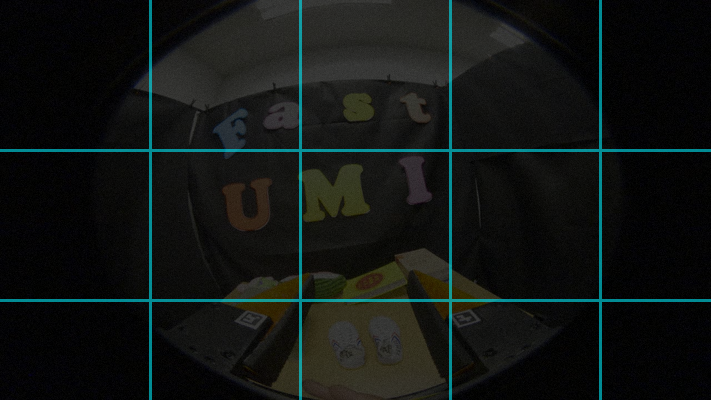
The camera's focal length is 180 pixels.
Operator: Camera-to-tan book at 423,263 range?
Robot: 0.659 m
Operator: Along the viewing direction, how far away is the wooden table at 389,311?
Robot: 0.551 m
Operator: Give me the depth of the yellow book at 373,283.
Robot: 0.665 m
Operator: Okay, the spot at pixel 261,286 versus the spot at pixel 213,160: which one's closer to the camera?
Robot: The spot at pixel 261,286
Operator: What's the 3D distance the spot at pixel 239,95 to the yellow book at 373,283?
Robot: 1.649 m
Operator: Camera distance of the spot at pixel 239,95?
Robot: 0.857 m
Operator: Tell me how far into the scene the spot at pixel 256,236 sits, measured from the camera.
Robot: 0.869 m
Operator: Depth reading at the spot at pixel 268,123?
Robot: 0.884 m
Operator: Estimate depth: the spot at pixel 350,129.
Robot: 0.951 m
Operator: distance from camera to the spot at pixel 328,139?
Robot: 0.936 m
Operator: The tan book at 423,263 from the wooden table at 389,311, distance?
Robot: 0.264 m
